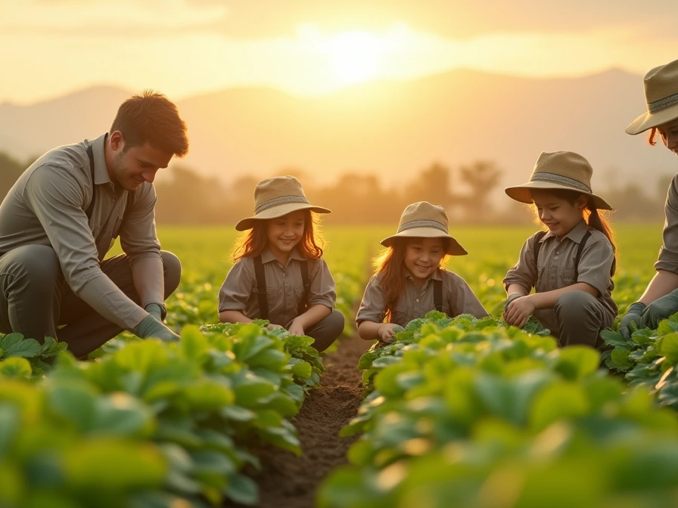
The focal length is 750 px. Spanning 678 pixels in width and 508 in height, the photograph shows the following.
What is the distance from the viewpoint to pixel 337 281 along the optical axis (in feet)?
35.4

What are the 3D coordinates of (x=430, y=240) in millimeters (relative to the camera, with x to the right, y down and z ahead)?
(617, -89, 5077)

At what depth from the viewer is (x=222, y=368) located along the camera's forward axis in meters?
2.77

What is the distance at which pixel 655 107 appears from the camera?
447 centimetres

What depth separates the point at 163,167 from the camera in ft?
15.2

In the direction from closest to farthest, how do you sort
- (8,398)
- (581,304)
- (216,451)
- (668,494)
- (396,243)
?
(668,494) < (8,398) < (216,451) < (581,304) < (396,243)

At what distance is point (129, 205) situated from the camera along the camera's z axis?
4.95 meters

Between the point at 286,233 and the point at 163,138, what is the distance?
1194 millimetres

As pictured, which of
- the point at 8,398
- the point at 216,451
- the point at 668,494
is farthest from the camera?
the point at 216,451

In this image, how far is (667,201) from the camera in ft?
15.8

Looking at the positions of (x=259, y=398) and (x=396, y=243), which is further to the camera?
(x=396, y=243)

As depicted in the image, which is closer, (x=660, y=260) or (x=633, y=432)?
(x=633, y=432)

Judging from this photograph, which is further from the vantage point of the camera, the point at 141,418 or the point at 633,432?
the point at 141,418

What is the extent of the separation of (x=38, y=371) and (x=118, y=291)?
608mm

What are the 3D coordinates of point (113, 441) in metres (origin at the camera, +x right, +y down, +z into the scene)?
(-0.49, 0.41, 1.66)

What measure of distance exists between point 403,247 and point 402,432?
320 cm

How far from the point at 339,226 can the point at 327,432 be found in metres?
72.1

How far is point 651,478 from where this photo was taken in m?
1.33

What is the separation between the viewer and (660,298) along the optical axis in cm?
437

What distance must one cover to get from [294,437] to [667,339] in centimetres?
169

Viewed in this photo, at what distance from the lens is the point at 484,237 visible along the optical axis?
136 ft

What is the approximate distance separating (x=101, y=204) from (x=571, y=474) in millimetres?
4011

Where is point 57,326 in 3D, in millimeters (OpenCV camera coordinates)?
(-1857, 481, 5006)
